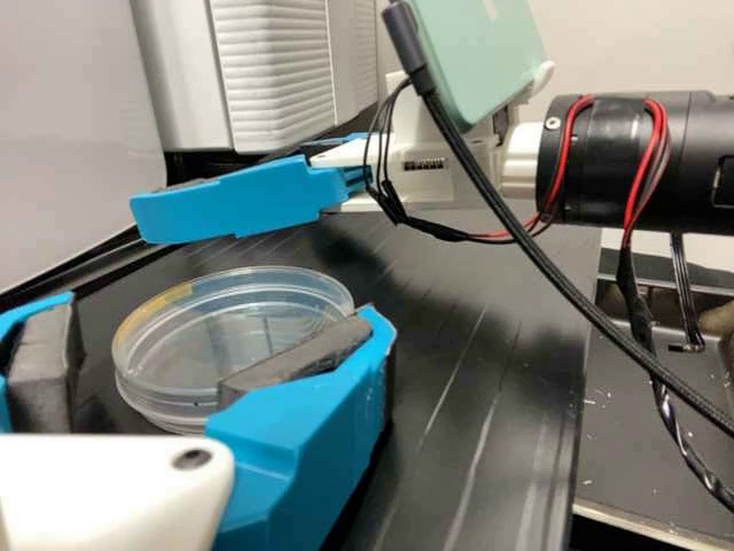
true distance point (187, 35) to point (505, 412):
28 centimetres
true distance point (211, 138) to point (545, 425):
27 centimetres
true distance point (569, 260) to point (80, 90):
27 centimetres
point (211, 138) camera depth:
34 centimetres
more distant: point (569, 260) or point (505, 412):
point (569, 260)
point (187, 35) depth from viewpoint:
31 centimetres
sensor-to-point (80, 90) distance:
28 centimetres
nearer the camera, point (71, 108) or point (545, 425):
point (545, 425)
